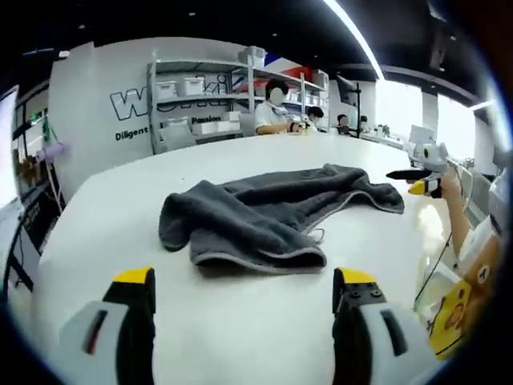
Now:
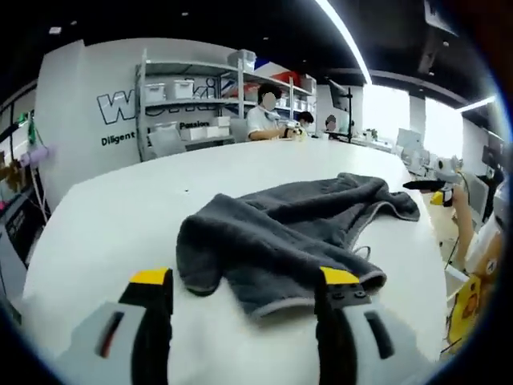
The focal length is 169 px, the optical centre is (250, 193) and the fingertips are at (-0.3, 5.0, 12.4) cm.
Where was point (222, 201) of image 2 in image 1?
[202, 184]
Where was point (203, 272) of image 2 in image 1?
[174, 232]
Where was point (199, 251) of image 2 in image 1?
[173, 219]
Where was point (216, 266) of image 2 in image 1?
[183, 230]
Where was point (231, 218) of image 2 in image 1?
[200, 196]
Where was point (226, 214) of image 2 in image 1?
[198, 193]
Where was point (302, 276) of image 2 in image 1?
[241, 240]
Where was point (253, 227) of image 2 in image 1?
[217, 204]
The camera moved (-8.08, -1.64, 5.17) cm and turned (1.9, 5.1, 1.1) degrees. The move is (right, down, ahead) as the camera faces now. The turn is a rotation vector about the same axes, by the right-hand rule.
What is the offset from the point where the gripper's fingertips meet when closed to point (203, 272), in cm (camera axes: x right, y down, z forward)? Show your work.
Match in image 1: (174, 232)
Lens distortion: too large to triangulate
Depth by eye: about 16.2 cm
Right of the camera: about -5.1 cm
Down from the camera: about 8.4 cm
From the fingertips = (right, down, depth) - fingertips = (-5.1, 8.4, 16.2) - (-0.3, 5.0, 12.4) = (-4.8, 3.4, 3.8) cm
Between the fingers? no
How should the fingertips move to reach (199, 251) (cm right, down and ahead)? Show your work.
Match in image 1: (173, 219)
Lens distortion: too large to triangulate
Depth by eye: about 17.4 cm
Right of the camera: about -5.6 cm
Down from the camera: about 6.4 cm
From the fingertips = (right, down, depth) - fingertips = (-5.6, 6.4, 17.4) - (-0.3, 5.0, 12.4) = (-5.3, 1.4, 5.0) cm
Between the fingers? no
